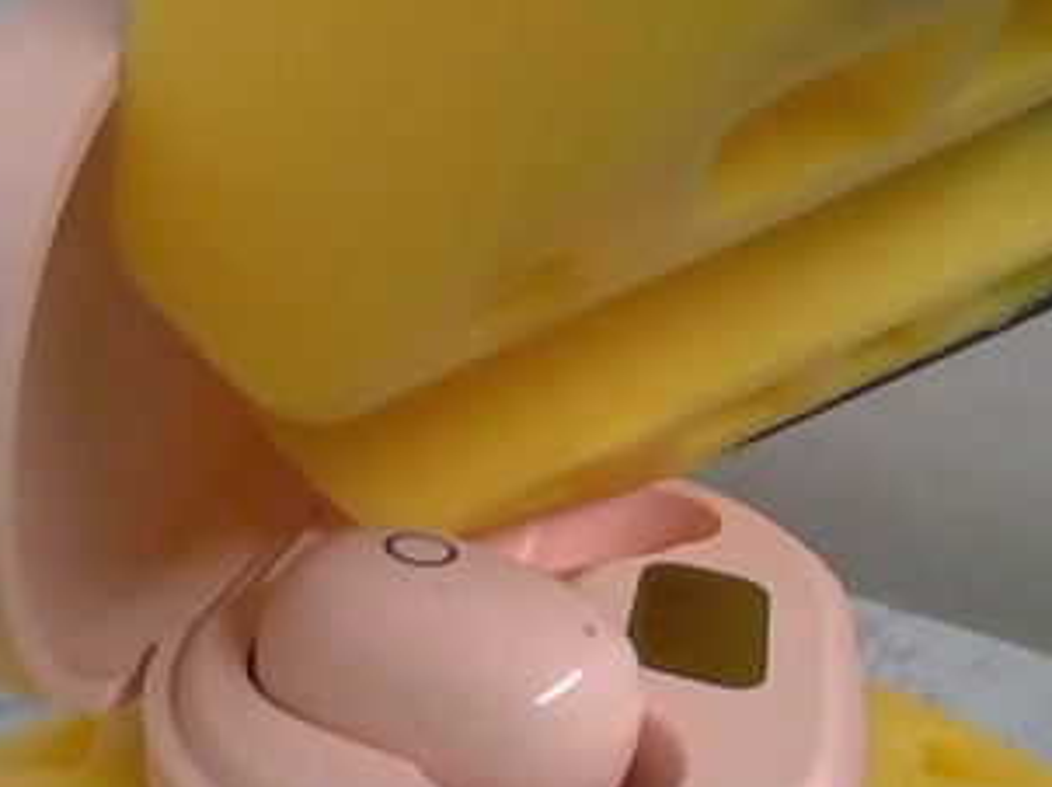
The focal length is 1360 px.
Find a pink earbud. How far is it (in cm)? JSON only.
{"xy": [416, 645], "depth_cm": 6.6}
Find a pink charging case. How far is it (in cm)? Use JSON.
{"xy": [74, 506], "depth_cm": 7.4}
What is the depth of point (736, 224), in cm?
5.8
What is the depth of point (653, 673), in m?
0.075
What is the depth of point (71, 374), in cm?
7.3
